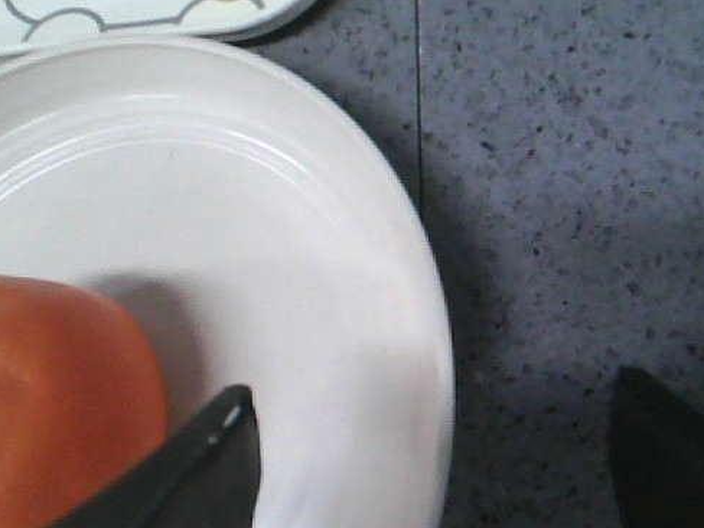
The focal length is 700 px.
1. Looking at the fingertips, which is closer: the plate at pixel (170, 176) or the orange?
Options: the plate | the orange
the orange
